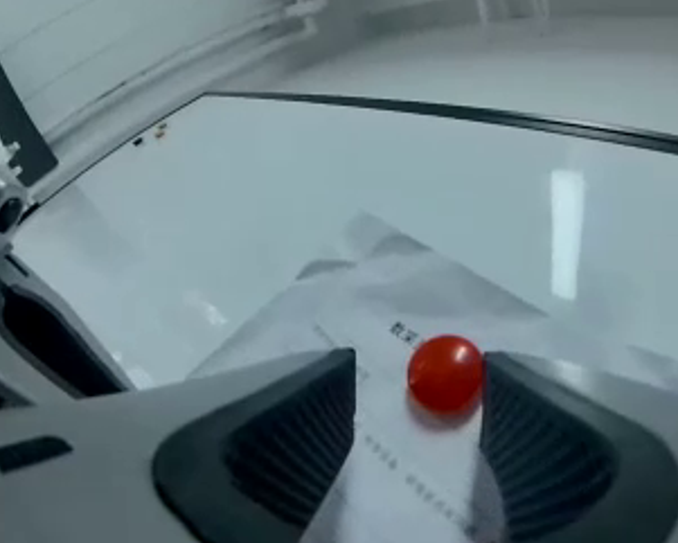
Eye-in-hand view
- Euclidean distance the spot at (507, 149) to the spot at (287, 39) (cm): 230.8
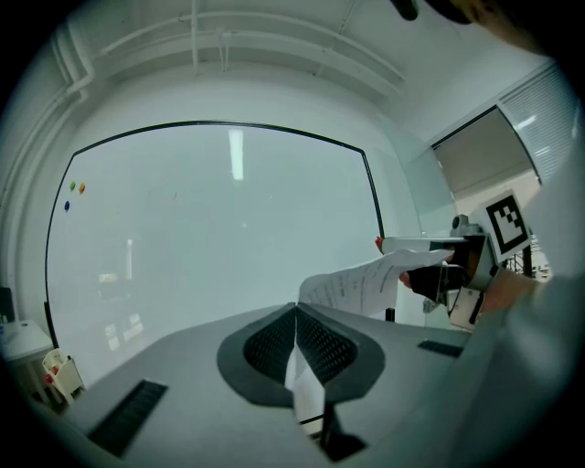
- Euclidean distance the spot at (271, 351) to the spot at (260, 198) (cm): 27.1
